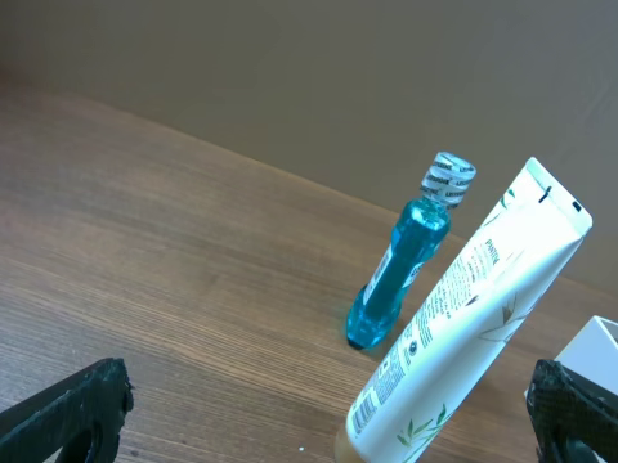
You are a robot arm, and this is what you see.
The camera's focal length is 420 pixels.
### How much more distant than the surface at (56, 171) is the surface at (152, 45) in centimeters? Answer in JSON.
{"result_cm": 13.2}

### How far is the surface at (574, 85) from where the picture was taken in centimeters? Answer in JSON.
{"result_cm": 51.0}

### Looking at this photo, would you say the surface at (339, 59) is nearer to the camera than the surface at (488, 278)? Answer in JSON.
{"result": false}

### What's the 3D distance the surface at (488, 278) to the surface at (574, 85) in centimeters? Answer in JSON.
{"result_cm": 46.6}

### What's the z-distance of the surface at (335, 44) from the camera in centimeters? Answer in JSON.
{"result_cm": 53.3}

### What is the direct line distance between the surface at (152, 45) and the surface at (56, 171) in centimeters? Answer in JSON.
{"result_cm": 23.6}

